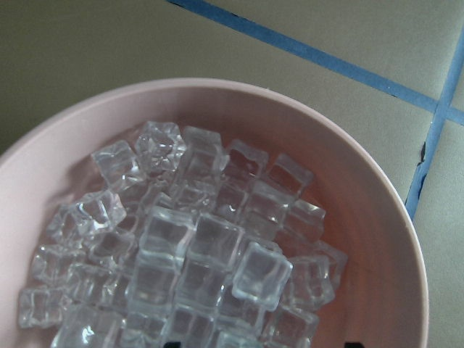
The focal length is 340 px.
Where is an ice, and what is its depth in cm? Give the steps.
Position in the image: (262, 275)
Edges: (251, 300), (272, 251)
Apparent span = √((272 - 251)² + (300 - 251)²) = 53 px
Actual span ≈ 2.8 cm
Distance from the camera = focal length · actual span / apparent span = 340 · 2.8 / 53 = 18.0 cm
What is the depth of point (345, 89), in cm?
24.3
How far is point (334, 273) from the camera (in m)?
0.19
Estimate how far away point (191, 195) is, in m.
0.18
